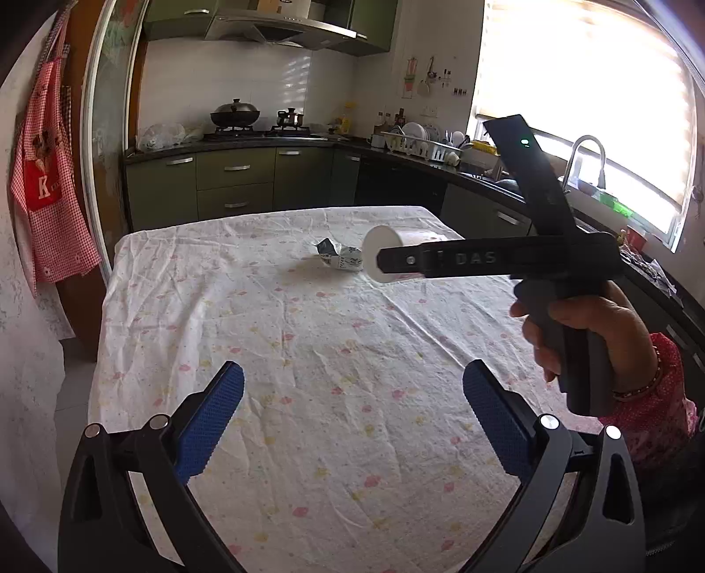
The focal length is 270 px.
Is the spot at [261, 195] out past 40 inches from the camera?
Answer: Yes
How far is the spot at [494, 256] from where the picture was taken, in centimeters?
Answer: About 12.9 centimeters
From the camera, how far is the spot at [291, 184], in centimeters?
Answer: About 154.9 centimeters
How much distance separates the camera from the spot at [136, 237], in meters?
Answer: About 0.310 meters
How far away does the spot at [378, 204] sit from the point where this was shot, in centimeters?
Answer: About 139.7 centimeters
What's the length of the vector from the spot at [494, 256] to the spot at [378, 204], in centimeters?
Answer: About 134.5 centimeters
